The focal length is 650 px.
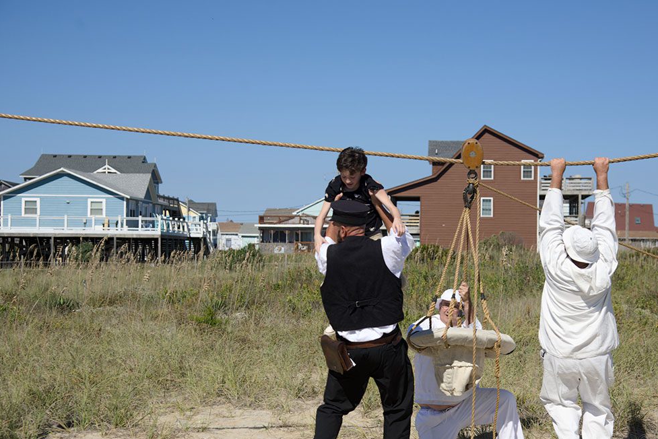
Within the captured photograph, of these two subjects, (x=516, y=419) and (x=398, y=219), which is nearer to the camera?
(x=398, y=219)

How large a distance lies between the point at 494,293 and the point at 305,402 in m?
6.06

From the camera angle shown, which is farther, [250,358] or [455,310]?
[250,358]

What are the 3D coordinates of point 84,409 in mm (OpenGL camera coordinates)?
(-2040, -1590, -5509)

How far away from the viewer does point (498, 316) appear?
31.5ft

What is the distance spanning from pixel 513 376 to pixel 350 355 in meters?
3.51

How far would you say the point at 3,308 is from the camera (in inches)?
353

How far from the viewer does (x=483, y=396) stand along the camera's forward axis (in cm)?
458

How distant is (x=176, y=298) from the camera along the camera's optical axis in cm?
1021

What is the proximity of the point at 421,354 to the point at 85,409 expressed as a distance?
2.94 m

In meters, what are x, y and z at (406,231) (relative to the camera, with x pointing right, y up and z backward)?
(0.46, -0.08, -3.90)

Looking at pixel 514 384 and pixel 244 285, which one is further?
pixel 244 285

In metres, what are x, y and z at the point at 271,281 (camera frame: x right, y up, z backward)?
(-1.03, -1.11, -11.69)

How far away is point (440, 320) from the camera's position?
467 centimetres

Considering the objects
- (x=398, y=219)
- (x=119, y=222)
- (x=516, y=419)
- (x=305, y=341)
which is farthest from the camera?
(x=119, y=222)

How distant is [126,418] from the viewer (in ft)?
18.0

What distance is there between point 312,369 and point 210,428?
1.93 metres

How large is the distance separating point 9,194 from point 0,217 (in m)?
5.17

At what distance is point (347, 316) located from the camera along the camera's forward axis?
12.6 feet

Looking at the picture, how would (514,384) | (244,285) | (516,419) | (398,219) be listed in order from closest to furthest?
1. (398,219)
2. (516,419)
3. (514,384)
4. (244,285)

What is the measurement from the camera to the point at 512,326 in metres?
9.00

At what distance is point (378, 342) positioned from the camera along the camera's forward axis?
383 centimetres

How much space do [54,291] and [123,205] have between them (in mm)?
29646
